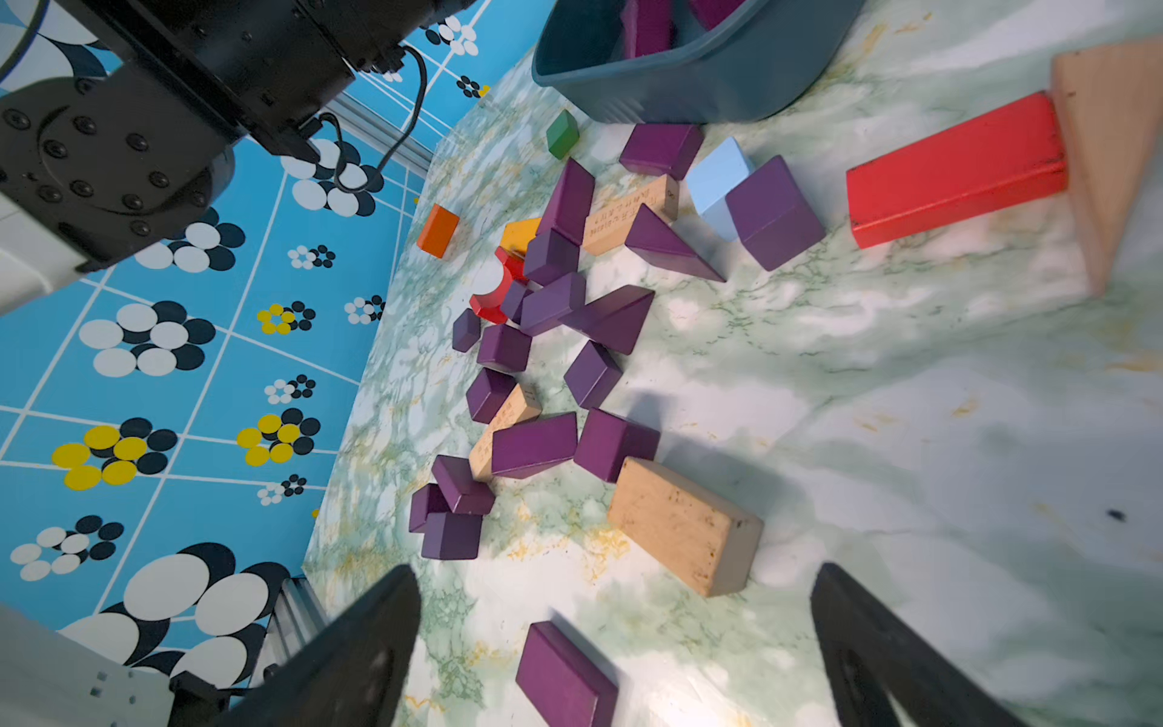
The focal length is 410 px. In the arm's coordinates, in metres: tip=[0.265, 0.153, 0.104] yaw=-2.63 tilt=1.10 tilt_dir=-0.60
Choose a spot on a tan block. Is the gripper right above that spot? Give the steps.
Tan block: at (688, 526)
Going straight down, the gripper lands at: (769, 583)
Gap right in the image ≈ -0.017 m
Gap up in the image ≈ 0.019 m
Image right, in the arm's axes = (cos(yaw), sin(yaw)) = (cos(-2.63), sin(-2.63)) = (-0.872, -0.490)
Image up, in the arm's axes = (-sin(yaw), cos(yaw)) = (0.490, -0.872)
Move = gap right × image right + gap up × image up = -0.017 × (-0.872, -0.490) + 0.019 × (0.490, -0.872) = (0.024, -0.008) m
Goal = tip + move = (0.265, 0.153) + (0.024, -0.008) = (0.289, 0.145) m
Length of the move = √(0.024² + (-0.008)²) = 0.025 m
Lined up (within 0.02 m)? 0.025 ≥ 0.02, so no
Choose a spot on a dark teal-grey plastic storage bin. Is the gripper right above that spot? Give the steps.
Dark teal-grey plastic storage bin: at (728, 74)
Going straight down, the gripper lands at: (769, 583)
Gap right in the image ≈ 0.036 m, ignoring height (the point only appears left of the landing spot because of the viewpoint)
Gap up in the image ≈ 0.207 m
Image right, in the arm's axes = (cos(yaw), sin(yaw)) = (cos(-2.63), sin(-2.63)) = (-0.872, -0.490)
Image up, in the arm's axes = (-sin(yaw), cos(yaw)) = (0.490, -0.872)
Move = gap right × image right + gap up × image up = 0.036 × (-0.872, -0.490) + 0.207 × (0.490, -0.872) = (0.070, -0.198) m
Goal = tip + move = (0.265, 0.153) + (0.070, -0.198) = (0.335, -0.045) m
Length of the move = √(0.070² + (-0.198)²) = 0.210 m
Lined up (within 0.02 m)? 0.210 ≥ 0.02, so no
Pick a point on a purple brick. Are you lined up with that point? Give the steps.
Purple brick: at (777, 223)
Going straight down, the gripper lands at: (769, 583)
Gap right in the image ≈ 0.038 m
Gap up in the image ≈ 0.129 m
Image right, in the arm's axes = (cos(yaw), sin(yaw)) = (cos(-2.63), sin(-2.63)) = (-0.872, -0.490)
Image up, in the arm's axes = (-sin(yaw), cos(yaw)) = (0.490, -0.872)
Move = gap right × image right + gap up × image up = 0.038 × (-0.872, -0.490) + 0.129 × (0.490, -0.872) = (0.030, -0.131) m
Goal = tip + move = (0.265, 0.153) + (0.030, -0.131) = (0.295, 0.022) m
Length of the move = √(0.030² + (-0.131)²) = 0.134 m
Lined up (within 0.02 m)? 0.134 ≥ 0.02, so no
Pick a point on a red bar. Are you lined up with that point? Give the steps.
Red bar: at (987, 165)
Going straight down, the gripper lands at: (769, 583)
Gap right in the image ≈ 0.105 m
Gap up in the image ≈ 0.122 m
Image right, in the arm's axes = (cos(yaw), sin(yaw)) = (cos(-2.63), sin(-2.63)) = (-0.872, -0.490)
Image up, in the arm's axes = (-sin(yaw), cos(yaw)) = (0.490, -0.872)
Move = gap right × image right + gap up × image up = 0.105 × (-0.872, -0.490) + 0.122 × (0.490, -0.872) = (-0.032, -0.158) m
Goal = tip + move = (0.265, 0.153) + (-0.032, -0.158) = (0.233, -0.005) m
Length of the move = √((-0.032)² + (-0.158)²) = 0.161 m
Lined up (within 0.02 m)? 0.161 ≥ 0.02, so no
